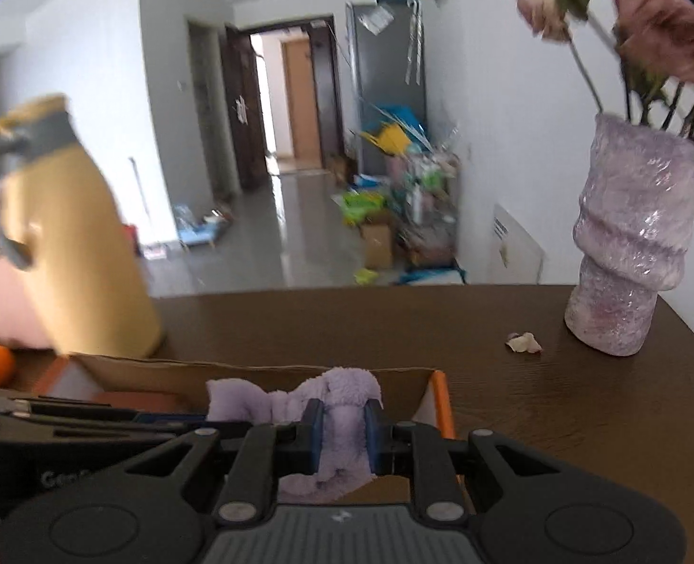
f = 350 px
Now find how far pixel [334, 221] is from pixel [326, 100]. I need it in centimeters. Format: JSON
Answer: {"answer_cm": 201.8}
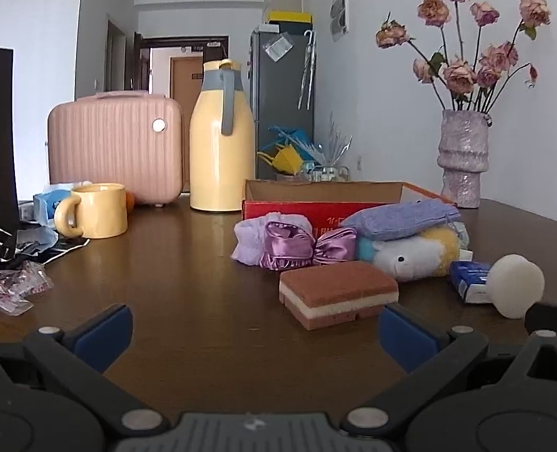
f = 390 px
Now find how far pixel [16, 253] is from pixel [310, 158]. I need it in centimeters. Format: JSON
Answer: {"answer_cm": 249.4}
